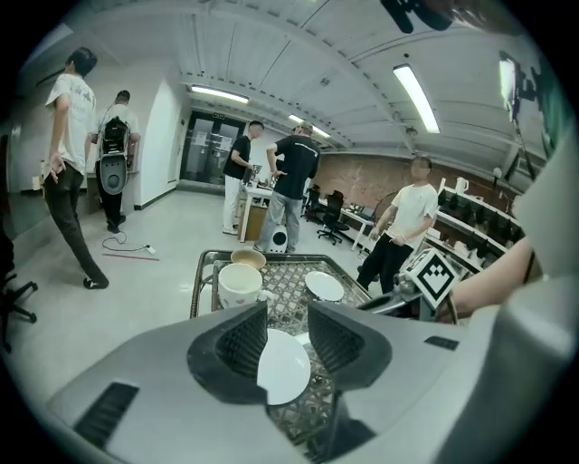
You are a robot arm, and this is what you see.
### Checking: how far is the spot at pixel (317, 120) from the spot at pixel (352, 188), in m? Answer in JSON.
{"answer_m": 2.2}

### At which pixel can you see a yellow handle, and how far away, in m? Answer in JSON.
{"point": null, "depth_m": null}

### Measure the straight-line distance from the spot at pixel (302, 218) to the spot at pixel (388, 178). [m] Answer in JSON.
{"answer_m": 2.8}

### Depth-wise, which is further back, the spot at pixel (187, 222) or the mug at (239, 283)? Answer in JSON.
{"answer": "spot at pixel (187, 222)"}

